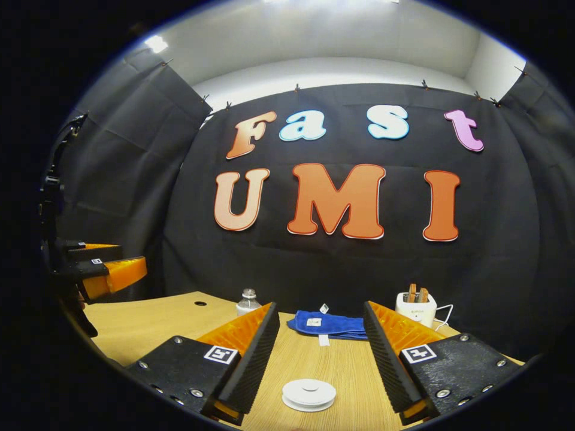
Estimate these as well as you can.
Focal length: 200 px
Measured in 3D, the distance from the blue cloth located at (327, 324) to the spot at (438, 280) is 16.5in.
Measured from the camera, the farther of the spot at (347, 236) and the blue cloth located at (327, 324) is the spot at (347, 236).
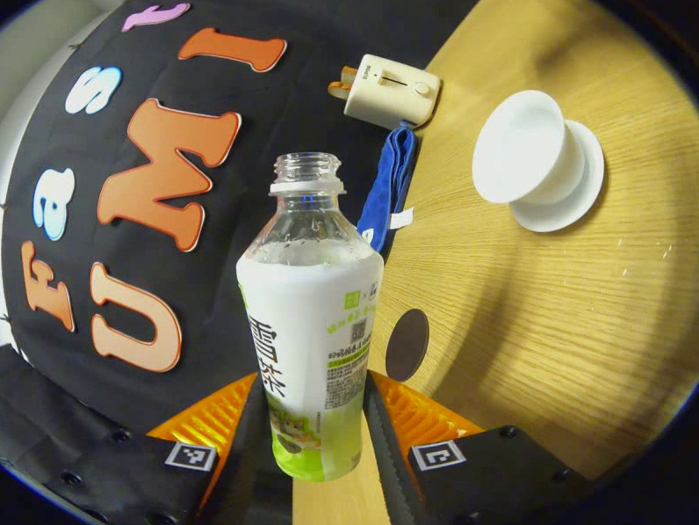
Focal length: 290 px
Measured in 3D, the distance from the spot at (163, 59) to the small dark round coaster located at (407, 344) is 36.5in.
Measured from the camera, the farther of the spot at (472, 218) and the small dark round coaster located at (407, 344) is the small dark round coaster located at (407, 344).
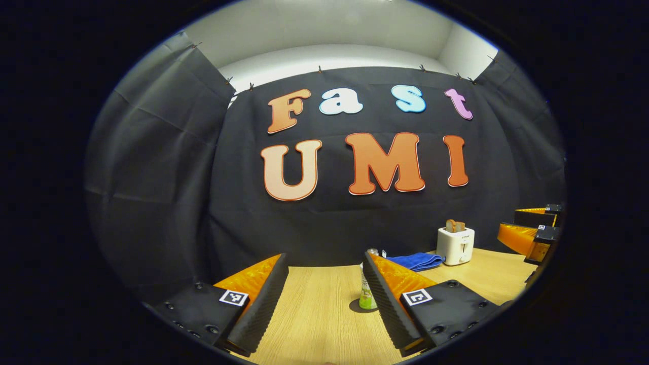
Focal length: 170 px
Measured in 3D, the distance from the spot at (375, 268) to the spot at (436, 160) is 30.6in.
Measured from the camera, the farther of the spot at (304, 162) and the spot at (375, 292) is the spot at (304, 162).
